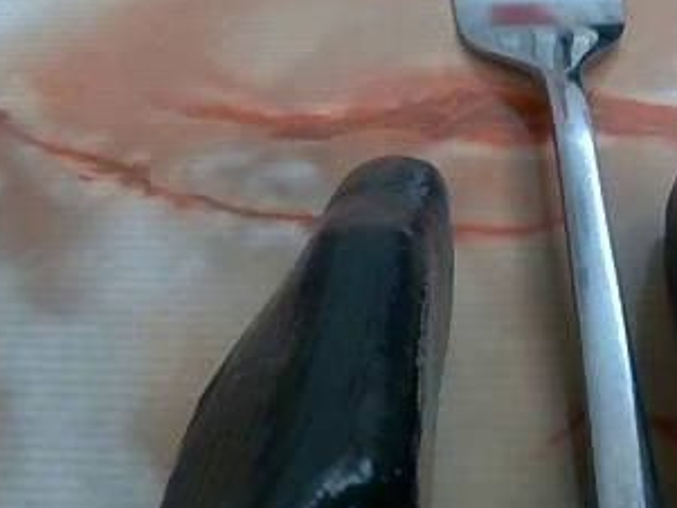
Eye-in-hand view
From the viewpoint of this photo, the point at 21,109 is 13.2 centimetres away.
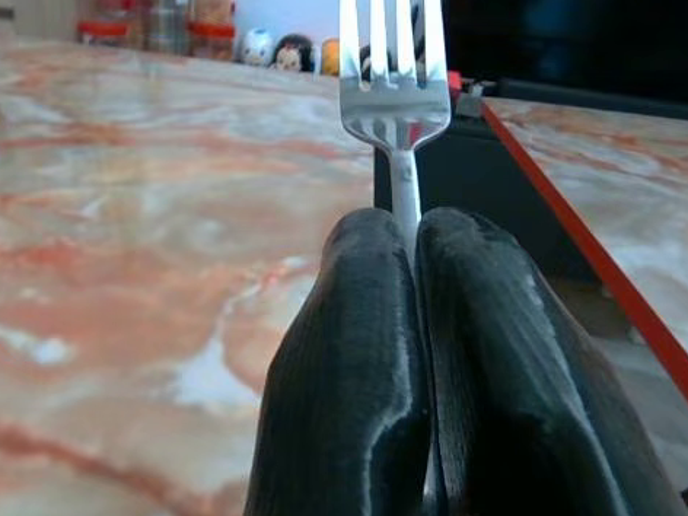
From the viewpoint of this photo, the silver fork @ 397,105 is 12.6 centimetres away.
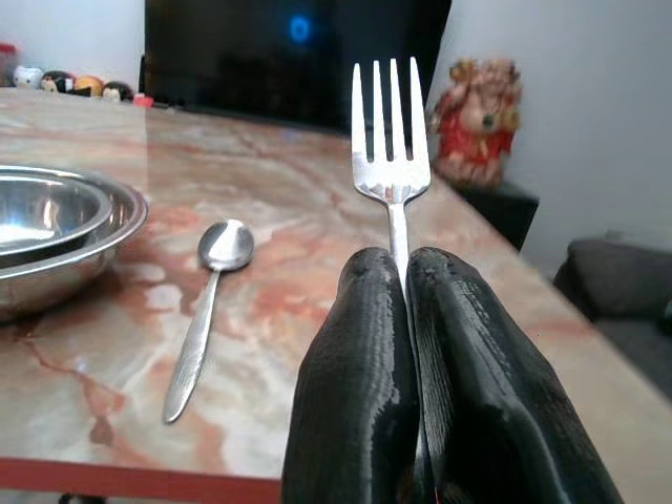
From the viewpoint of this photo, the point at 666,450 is 22.5 centimetres away.
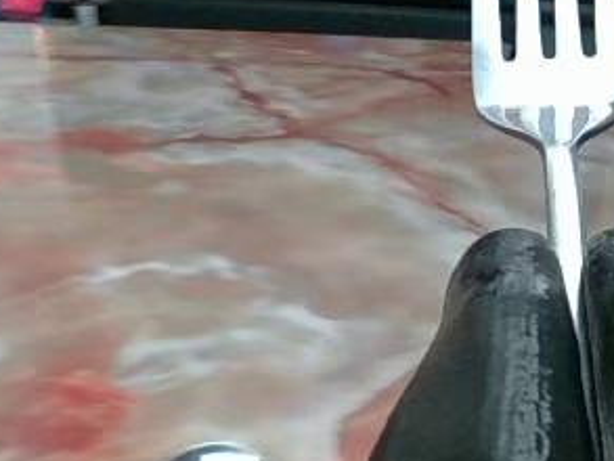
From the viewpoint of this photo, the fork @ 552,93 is 12.5 centimetres away.
